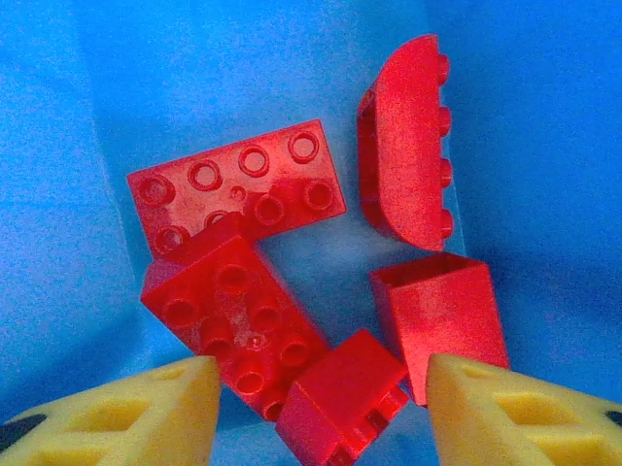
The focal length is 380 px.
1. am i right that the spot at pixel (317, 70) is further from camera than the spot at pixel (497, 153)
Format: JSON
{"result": true}
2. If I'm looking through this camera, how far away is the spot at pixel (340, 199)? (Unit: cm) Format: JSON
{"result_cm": 12.5}
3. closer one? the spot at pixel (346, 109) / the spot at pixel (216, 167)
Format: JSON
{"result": "spot at pixel (216, 167)"}
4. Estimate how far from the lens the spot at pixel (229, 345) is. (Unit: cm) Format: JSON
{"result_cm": 10.7}
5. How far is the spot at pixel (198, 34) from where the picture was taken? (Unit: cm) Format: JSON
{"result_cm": 13.4}
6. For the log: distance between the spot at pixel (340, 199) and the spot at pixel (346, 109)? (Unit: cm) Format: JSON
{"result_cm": 3.8}
